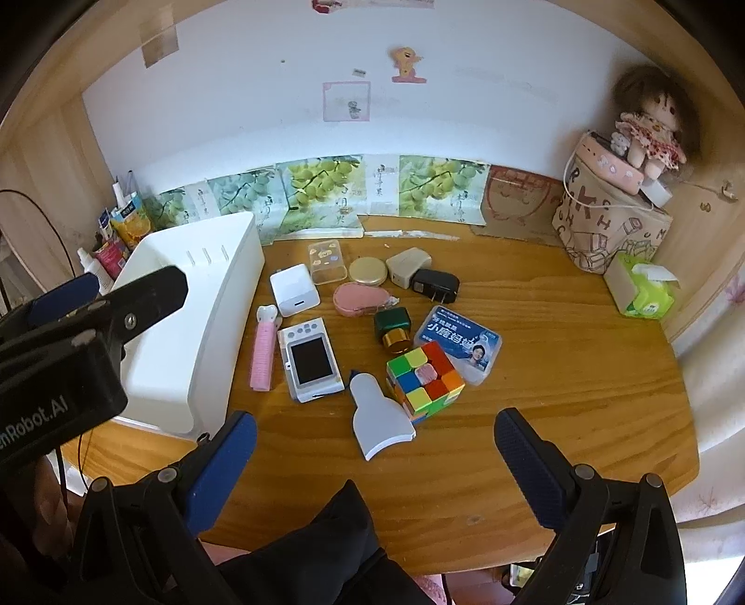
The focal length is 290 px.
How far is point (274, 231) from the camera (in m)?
0.468
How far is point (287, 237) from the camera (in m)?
0.455
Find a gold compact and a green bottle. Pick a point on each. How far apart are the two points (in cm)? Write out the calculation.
Gold compact: pixel (367, 270), depth ≈ 38.7 cm
Green bottle: pixel (392, 328), depth ≈ 31.2 cm
Difference across the image ≈ 8.5 cm
Depth difference = 38.7 - 31.2 = 7.5 cm
Distance = √(difference across the image² + depth difference²) = √(8.5² + 7.5²) = 11.3 cm
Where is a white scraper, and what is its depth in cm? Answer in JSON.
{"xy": [380, 420], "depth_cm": 26.7}
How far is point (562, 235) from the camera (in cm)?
44.3
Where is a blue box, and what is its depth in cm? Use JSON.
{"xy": [461, 342], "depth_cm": 30.0}
